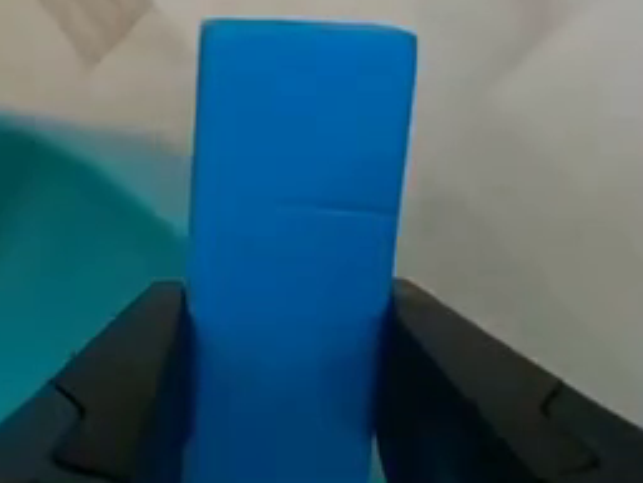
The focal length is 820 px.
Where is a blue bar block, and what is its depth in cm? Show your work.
Position in the image: (305, 86)
Opposite edges: (191, 310), (379, 321)
Apparent span = √((379 - 191)² + (321 - 310)²) = 188 px
True span ≈ 2.2 cm
Distance = focal length × true span / apparent span = 820 × 2.2 / 188 = 9.6 cm
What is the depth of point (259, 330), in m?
0.096
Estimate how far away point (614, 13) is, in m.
0.182
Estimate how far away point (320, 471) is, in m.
0.102
